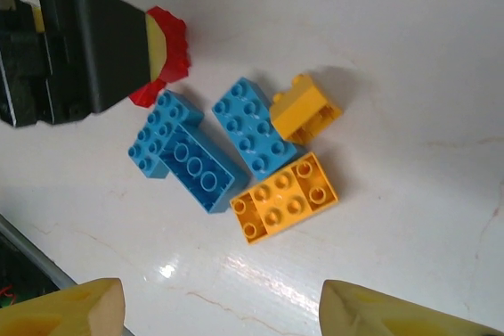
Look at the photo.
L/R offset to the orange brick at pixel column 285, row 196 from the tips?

Maybe 37 mm right.

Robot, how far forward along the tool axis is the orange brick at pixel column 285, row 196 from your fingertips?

Approximately 109 mm.

